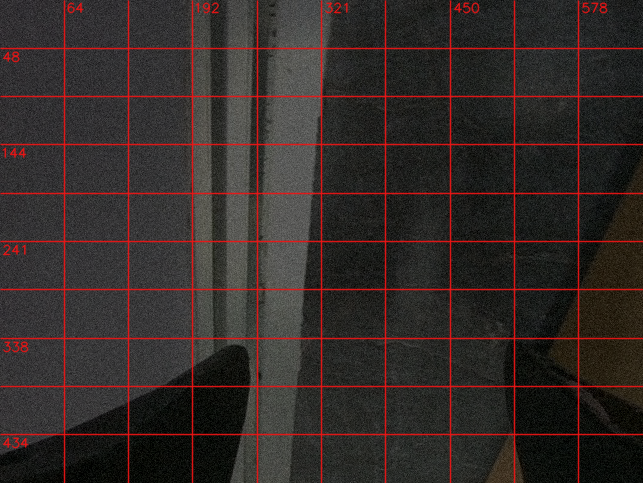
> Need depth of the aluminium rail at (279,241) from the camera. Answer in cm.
18.0 cm.
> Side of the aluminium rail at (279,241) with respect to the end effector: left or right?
Left.
